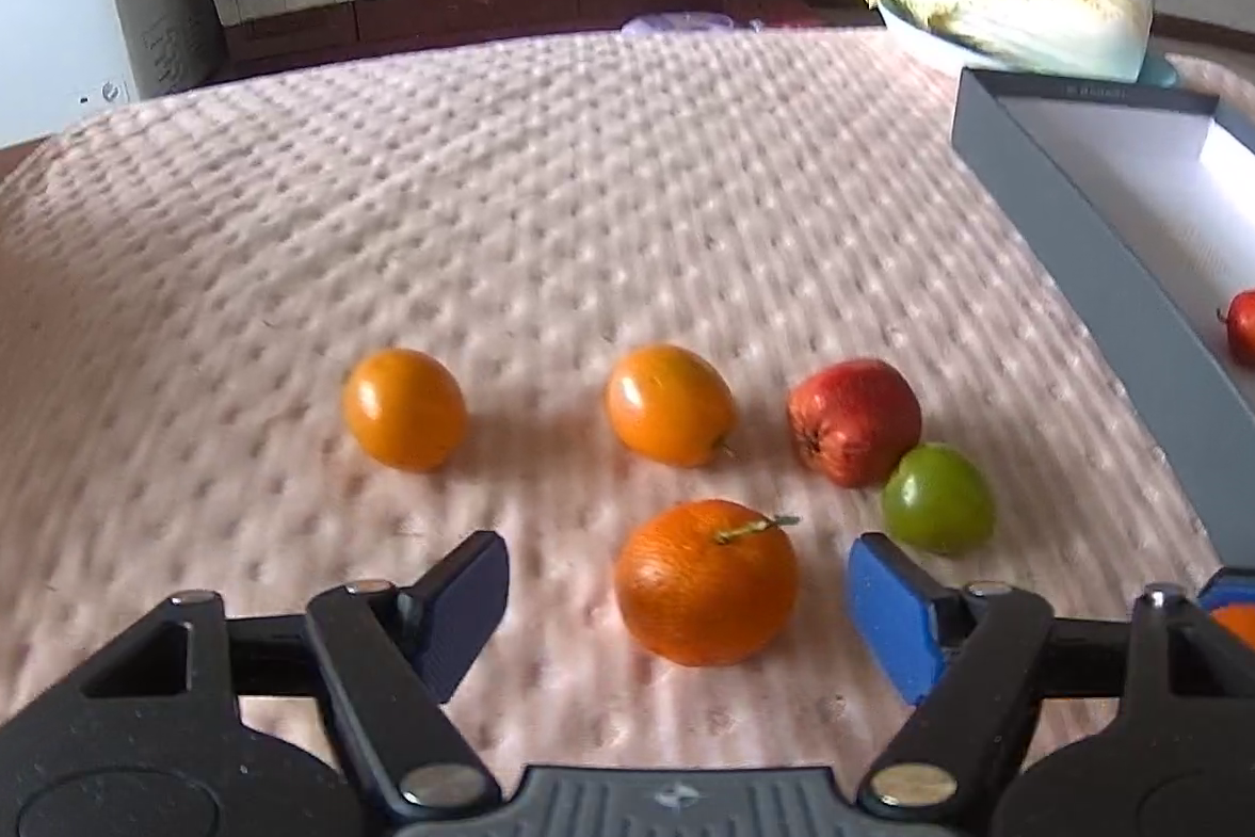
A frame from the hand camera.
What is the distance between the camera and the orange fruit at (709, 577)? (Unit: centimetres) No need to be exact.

about 16 centimetres

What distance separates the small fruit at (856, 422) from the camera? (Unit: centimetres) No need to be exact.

about 20 centimetres

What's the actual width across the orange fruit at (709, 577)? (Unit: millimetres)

about 40 millimetres

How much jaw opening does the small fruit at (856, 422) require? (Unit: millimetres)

about 35 millimetres

